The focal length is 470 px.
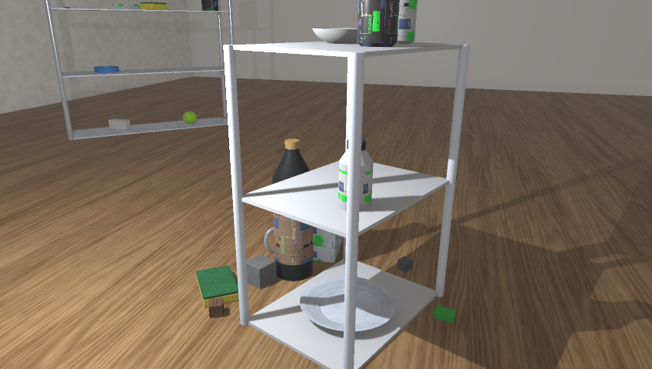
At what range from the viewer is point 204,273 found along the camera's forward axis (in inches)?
40.08

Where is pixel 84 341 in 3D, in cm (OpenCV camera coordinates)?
(-43.4, 28.2, 83.6)

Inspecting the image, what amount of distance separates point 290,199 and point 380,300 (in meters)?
0.305

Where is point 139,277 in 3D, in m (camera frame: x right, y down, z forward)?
(-0.418, 0.210, 1.044)

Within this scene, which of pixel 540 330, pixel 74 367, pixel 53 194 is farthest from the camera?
pixel 53 194

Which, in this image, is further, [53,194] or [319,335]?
[53,194]

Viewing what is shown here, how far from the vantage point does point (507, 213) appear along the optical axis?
1.418 metres

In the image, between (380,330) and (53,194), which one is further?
(53,194)

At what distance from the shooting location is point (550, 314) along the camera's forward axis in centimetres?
92.5

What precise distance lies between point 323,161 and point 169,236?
2.733ft

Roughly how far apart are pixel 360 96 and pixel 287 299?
0.520 meters

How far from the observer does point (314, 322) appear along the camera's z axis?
0.853 meters

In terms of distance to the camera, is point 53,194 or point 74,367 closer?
point 74,367

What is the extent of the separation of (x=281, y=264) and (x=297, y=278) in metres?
0.048

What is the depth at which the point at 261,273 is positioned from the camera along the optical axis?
0.995 m

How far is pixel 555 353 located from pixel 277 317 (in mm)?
504

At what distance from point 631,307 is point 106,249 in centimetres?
120.2

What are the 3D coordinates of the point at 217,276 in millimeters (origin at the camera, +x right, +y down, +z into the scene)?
(-235, 199, 1006)

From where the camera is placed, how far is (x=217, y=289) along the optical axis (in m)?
0.957

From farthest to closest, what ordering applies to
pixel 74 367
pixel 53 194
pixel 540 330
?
1. pixel 53 194
2. pixel 540 330
3. pixel 74 367

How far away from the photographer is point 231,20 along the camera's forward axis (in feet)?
7.967

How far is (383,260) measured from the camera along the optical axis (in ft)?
3.713

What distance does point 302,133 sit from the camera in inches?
94.82
